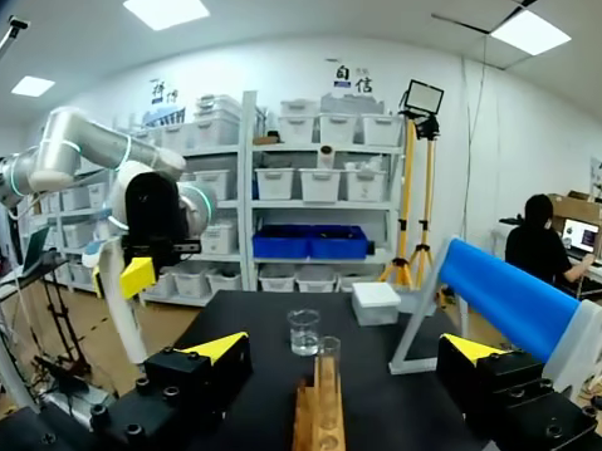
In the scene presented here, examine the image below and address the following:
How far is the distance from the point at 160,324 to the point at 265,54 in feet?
8.713

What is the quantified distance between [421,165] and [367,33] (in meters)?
1.450

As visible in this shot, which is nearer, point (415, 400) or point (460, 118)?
point (415, 400)

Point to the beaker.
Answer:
(304, 332)

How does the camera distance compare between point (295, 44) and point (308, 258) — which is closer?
point (308, 258)

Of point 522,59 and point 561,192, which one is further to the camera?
point 561,192

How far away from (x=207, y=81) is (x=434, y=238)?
2819 mm

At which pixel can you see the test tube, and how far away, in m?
(329,363), 0.347 m

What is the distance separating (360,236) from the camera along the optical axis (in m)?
2.114

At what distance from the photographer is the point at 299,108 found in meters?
1.921

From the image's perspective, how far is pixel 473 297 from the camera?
270 millimetres

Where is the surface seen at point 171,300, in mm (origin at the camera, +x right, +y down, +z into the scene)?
(-1214, 654, 2167)

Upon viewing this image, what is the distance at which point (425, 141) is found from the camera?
2218 millimetres

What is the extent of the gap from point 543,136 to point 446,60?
60.64 inches

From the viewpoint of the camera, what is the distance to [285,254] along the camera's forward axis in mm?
1957

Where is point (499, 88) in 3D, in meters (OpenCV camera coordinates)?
(2.120, -1.626, 2.063)

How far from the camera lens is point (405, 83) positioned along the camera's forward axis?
218.6 cm

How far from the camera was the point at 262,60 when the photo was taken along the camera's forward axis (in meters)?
2.269

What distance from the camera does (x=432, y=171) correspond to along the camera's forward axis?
89.80 inches
